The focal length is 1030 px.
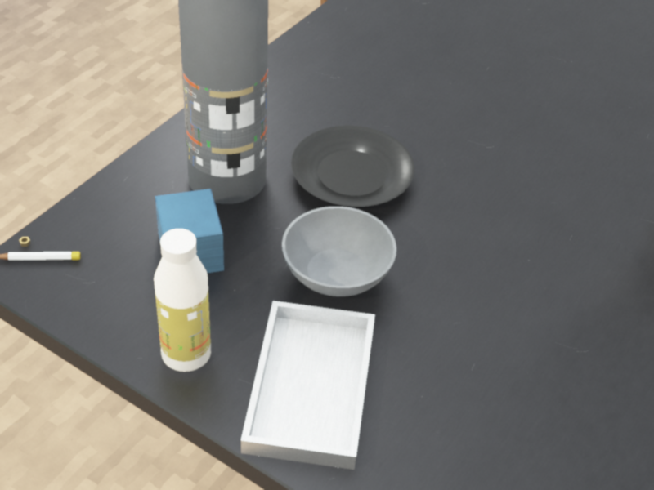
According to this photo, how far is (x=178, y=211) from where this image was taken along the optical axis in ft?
3.44

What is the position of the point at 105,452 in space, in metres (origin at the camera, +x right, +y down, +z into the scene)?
(-0.357, 0.333, 1.661)

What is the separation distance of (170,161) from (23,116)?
1175mm

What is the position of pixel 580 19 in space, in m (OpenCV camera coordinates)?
(0.355, -0.316, 1.445)

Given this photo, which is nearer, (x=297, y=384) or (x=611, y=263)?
(x=297, y=384)

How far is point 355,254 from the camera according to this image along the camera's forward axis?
109.2 cm

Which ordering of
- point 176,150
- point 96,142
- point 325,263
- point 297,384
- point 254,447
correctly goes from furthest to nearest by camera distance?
1. point 96,142
2. point 176,150
3. point 325,263
4. point 297,384
5. point 254,447

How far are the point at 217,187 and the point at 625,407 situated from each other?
48.0cm

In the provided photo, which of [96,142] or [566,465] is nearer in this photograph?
[566,465]

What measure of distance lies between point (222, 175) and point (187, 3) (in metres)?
0.20

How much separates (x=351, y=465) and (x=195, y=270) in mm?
219

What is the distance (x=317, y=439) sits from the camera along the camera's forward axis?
928 mm

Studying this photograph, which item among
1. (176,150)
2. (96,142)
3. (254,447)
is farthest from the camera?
(96,142)

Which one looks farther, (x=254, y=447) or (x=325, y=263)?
(x=325, y=263)

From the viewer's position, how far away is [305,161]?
1182 millimetres

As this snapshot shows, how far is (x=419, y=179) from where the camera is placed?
1.19 meters

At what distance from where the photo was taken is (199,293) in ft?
2.99

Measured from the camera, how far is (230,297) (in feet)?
3.43

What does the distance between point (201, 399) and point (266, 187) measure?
299mm

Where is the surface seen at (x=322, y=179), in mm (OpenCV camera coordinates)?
(-5, -75, 1174)

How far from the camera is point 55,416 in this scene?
1.70 m

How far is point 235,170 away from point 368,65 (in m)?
0.32

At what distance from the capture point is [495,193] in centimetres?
117.9
